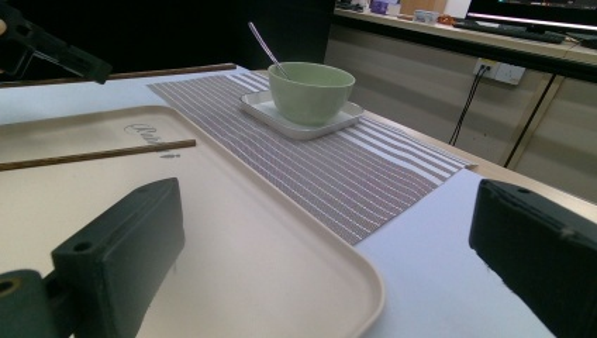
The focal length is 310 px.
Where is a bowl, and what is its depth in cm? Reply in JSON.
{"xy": [310, 96], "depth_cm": 38.4}
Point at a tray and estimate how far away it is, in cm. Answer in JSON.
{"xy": [351, 111], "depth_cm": 48.1}
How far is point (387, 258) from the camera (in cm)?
23.8
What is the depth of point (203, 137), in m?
0.357
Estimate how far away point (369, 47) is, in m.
1.486
